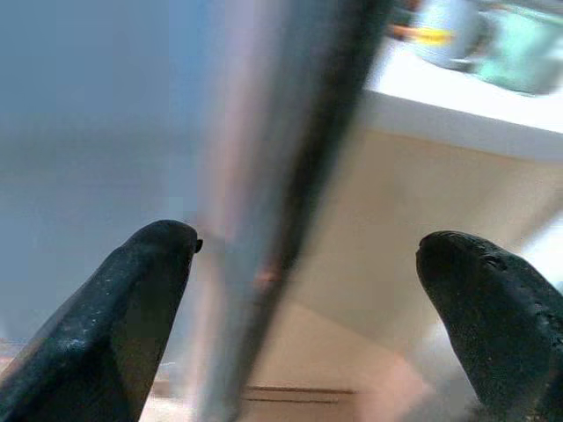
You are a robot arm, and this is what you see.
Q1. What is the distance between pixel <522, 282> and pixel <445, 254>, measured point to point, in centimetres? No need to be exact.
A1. approx. 2 cm

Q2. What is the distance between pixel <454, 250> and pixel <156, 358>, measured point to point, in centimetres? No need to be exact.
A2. approx. 7 cm

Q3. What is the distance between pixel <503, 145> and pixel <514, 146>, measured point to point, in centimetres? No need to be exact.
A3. approx. 1 cm

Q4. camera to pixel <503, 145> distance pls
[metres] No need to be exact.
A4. approx. 0.34 m

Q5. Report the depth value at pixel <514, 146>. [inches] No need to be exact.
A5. approx. 13 in

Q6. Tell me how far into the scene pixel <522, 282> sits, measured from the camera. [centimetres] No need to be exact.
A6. approx. 7 cm

